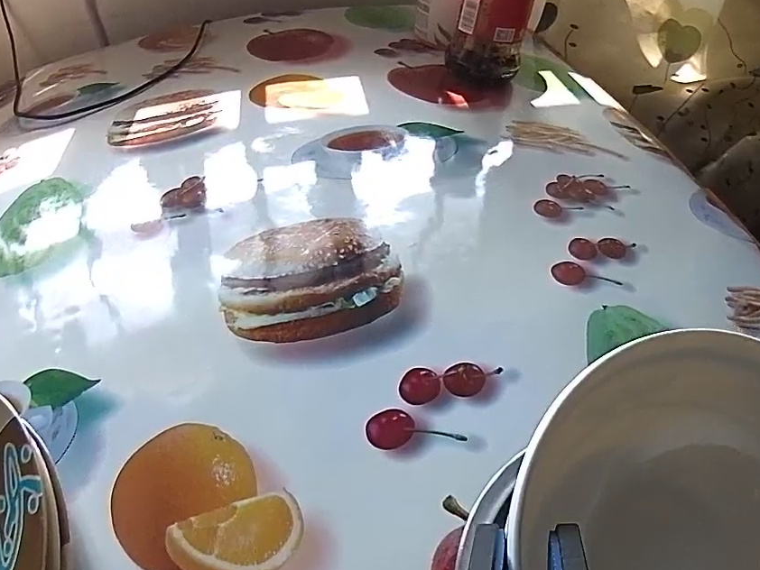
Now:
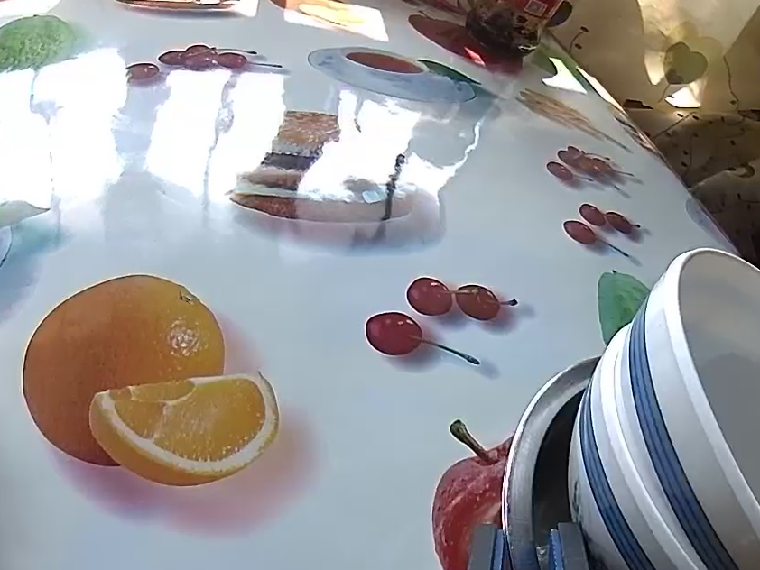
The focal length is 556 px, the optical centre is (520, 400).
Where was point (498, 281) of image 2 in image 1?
[483, 354]
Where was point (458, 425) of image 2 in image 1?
[449, 500]
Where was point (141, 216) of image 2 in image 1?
[172, 366]
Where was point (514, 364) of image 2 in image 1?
[499, 432]
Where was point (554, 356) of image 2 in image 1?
[539, 415]
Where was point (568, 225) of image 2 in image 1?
[556, 268]
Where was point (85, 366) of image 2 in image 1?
[156, 508]
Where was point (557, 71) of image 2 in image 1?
[547, 86]
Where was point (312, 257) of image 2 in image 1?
[314, 373]
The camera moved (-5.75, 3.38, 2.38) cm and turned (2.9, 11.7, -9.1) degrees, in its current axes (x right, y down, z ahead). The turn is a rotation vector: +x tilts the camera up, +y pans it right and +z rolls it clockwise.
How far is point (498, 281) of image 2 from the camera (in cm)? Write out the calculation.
In image 1: (483, 354)
Lens distortion: small
Corrected for the turn = (483, 354) rotated by (-2.9, -11.7, 9.1) degrees = (372, 366)
Shift in x = 372 - 498 = -126 px
Pixels from centre = 372 - 520 = -148 px
Depth = (focal length × move right - pixels from centre × move ahead) / shift = (556 × (-5.75) - (-148) × 2.38) / (-126) = (-3197 - (-352.24)) / (-126) = -2844.76 / (-126) = 22.6 cm
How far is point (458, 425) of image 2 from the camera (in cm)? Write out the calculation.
In image 1: (449, 500)
Lens distortion: small
Corrected for the turn = (449, 500) rotated by (-2.9, -11.7, 9.1) degrees = (309, 513)
Shift in x = 309 - 458 = -149 px
Pixels from centre = 309 - 520 = -211 px
Depth = (focal length × move right - pixels from centre × move ahead) / shift = (556 × (-5.75) - (-211) × 2.38) / (-149) = (-3197 - (-502.18)) / (-149) = -2694.82 / (-149) = 18.1 cm
